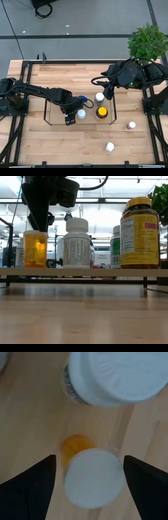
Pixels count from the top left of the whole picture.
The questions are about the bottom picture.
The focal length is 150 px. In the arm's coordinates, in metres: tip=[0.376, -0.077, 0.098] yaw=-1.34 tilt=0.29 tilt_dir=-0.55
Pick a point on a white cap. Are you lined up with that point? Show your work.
White cap: pixel (93, 477)
Going straight down, the gripper lands at: (92, 463)
Offset right in the picture ~ -0.002 m
Offset up in the picture ~ -0.008 m
Picture right, in the arm's axes = (cos(yaw), sin(yaw)) = (cos(-1.34), sin(-1.34)) = (0.229, -0.973)
Picture up, in the arm's axes = (-sin(yaw), cos(yaw)) = (0.973, 0.229)
Move = offset right * picture right + offset up * picture up = -0.002 * (0.229, -0.973) + (-0.008) * (0.973, 0.229) = (-0.008, 0.000) m
New position = tip + move = (0.376, -0.077) + (-0.008, 0.000) = (0.368, -0.077) m
Distance to move = sqrt((-0.008)**2 + 0.000**2) = 0.008 m
Lined up (within 0.02 m)? 0.008 < 0.02, so yes
